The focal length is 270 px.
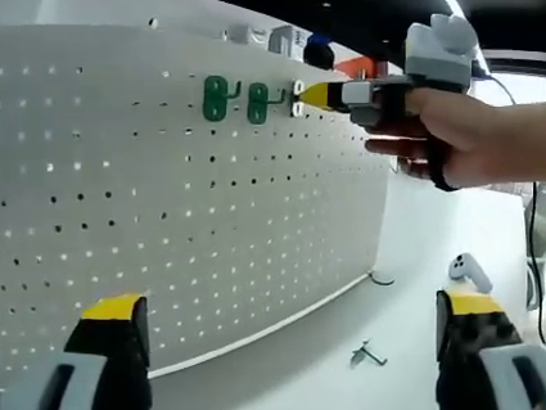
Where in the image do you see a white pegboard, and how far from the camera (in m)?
(132,205), 0.219 m

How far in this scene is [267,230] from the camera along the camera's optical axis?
1.077 ft

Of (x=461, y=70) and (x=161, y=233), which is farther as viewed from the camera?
(x=161, y=233)

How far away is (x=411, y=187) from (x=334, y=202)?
4.346ft

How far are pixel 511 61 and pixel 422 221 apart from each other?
17.383ft

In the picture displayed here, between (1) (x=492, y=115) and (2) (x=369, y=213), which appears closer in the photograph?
(1) (x=492, y=115)

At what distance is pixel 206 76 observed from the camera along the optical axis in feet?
0.752

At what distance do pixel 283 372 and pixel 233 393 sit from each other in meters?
0.072

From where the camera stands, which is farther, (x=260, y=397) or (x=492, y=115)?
(x=260, y=397)

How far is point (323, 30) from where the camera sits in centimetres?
317.8

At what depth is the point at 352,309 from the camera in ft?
1.425

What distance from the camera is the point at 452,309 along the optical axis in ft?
0.260

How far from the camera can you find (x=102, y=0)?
1.647 meters

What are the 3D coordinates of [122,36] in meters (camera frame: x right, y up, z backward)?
(-0.130, 0.134, -0.169)

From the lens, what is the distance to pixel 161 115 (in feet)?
0.703

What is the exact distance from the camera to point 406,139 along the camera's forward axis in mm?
255

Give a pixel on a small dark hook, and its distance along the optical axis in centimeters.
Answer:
[362,352], 32.9 centimeters

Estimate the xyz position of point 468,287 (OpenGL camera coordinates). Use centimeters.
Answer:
(40.5, -19.0, -44.8)

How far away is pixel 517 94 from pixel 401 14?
10.141ft
